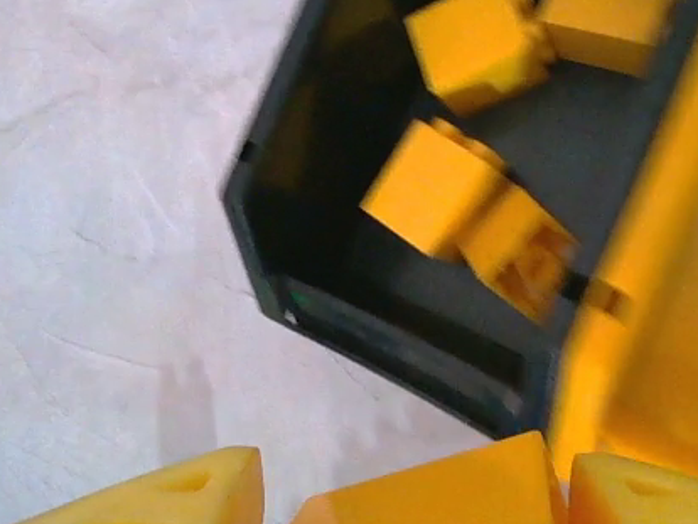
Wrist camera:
Judging by eye, the spot at column 169, row 310 is 32 cm from the camera.
Weighing the spot at column 42, row 246 against the spot at column 386, row 437 for camera distance, the nearer is the spot at column 386, row 437.
From the spot at column 169, row 310 to the spot at column 535, row 408 it is 20 cm.
The z-distance from the camera to the spot at column 64, row 90 is 38 cm.
The spot at column 535, row 408 is at a depth of 18 cm.
In this image, the depth of the spot at column 34, row 285 is roughly 37 cm.
